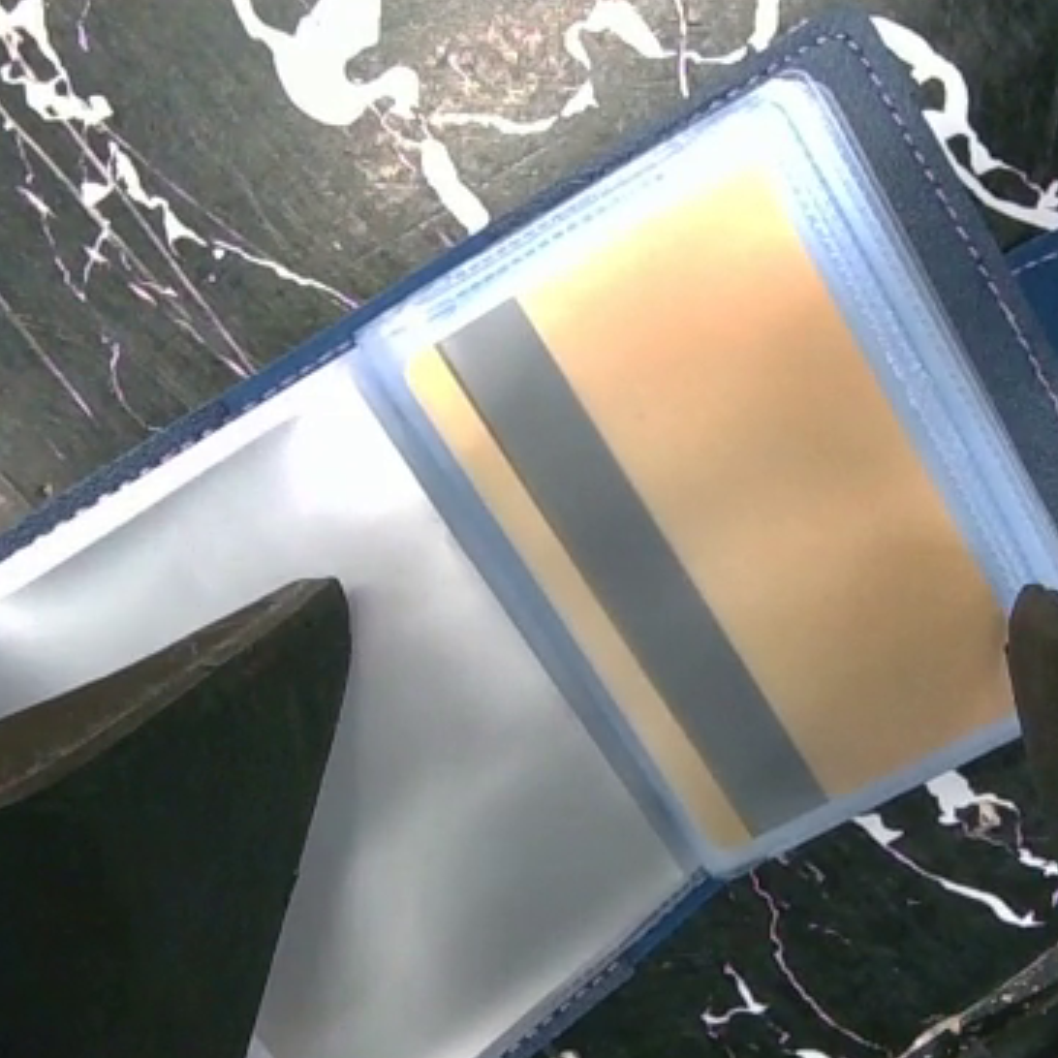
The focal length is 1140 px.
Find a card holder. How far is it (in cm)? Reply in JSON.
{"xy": [684, 489], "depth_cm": 15.4}
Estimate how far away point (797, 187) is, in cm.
14.4
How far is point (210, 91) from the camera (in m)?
0.152
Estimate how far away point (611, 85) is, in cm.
15.5
